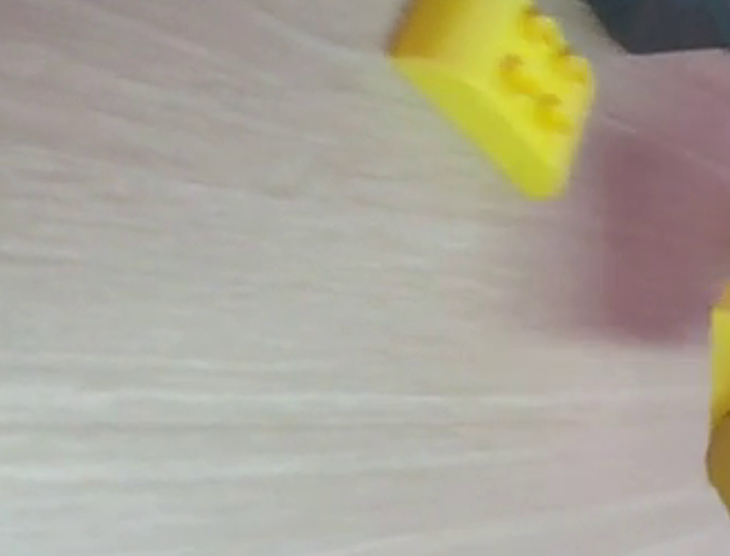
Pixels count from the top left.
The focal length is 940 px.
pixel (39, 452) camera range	166 millimetres
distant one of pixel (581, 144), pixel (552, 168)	Pixel (581, 144)
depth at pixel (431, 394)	235 millimetres
